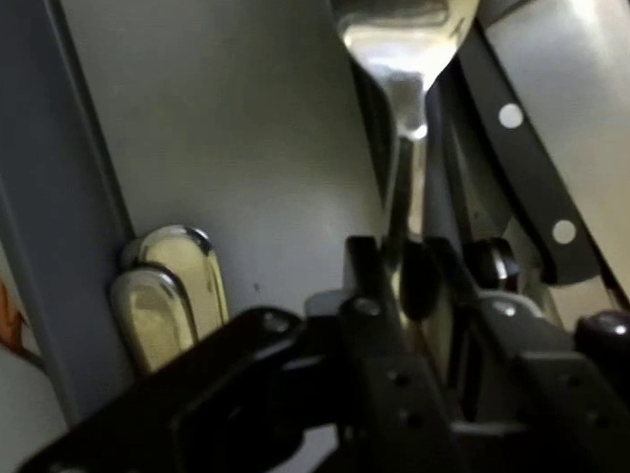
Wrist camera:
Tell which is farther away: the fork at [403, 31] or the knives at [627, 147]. The knives
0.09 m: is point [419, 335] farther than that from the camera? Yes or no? Yes
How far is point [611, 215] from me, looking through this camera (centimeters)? 20 cm
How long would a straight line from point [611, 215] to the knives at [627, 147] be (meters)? 0.02 m
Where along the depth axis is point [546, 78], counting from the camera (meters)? 0.19 m
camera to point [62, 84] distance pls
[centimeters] 19 cm
